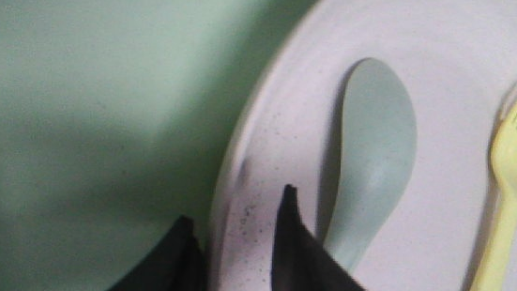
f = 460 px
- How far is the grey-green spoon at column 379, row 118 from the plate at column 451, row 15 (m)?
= 0.061
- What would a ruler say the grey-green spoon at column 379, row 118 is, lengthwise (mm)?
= 71
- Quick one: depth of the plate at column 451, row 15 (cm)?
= 18.7
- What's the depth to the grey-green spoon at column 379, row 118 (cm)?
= 16.3
